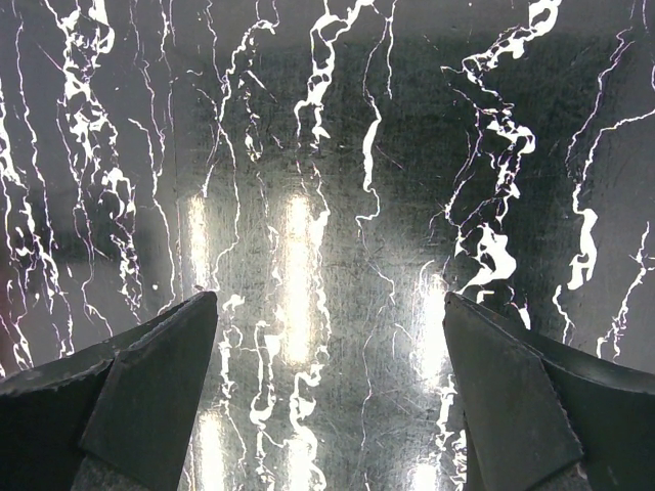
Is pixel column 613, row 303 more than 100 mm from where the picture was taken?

Yes

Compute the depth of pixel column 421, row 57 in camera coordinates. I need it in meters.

0.25 m

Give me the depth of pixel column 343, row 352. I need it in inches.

13 in

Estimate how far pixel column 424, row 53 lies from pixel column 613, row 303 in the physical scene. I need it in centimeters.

20 cm

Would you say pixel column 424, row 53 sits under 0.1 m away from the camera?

No

